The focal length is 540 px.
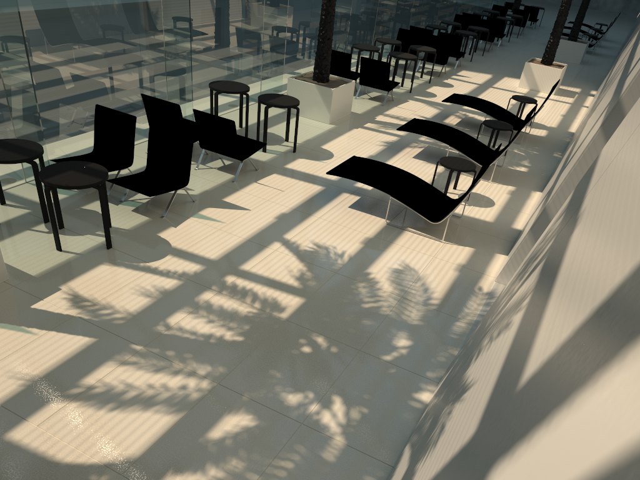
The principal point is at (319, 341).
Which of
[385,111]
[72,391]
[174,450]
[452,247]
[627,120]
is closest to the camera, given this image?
[627,120]

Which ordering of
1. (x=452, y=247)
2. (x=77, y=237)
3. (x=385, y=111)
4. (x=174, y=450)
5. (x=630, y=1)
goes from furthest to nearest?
(x=630, y=1), (x=385, y=111), (x=452, y=247), (x=77, y=237), (x=174, y=450)

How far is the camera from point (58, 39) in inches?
269

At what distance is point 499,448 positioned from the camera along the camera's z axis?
138cm

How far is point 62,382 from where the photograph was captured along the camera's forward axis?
4.45 metres

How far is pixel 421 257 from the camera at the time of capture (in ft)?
22.4

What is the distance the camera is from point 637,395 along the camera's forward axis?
80 cm

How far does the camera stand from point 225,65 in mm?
9887

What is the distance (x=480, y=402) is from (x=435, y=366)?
3107mm

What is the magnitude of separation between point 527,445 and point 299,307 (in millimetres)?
4572

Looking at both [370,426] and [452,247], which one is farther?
[452,247]

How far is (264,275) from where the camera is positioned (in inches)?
239

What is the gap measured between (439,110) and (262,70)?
4115 millimetres

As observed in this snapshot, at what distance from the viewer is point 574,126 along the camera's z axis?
1262 centimetres

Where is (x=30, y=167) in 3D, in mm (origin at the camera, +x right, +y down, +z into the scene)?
(-3709, -2231, 6977)

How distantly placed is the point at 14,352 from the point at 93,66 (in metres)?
4.77

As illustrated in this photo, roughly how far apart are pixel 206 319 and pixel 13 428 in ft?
6.35

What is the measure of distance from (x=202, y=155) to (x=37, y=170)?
8.79 feet

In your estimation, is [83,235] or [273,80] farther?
[273,80]

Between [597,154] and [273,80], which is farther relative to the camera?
[273,80]

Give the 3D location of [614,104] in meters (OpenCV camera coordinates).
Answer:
(2.80, -2.26, 5.19)

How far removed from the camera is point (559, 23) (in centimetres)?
1447

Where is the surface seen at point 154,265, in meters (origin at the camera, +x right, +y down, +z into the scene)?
(-1.82, -0.84, 5.98)
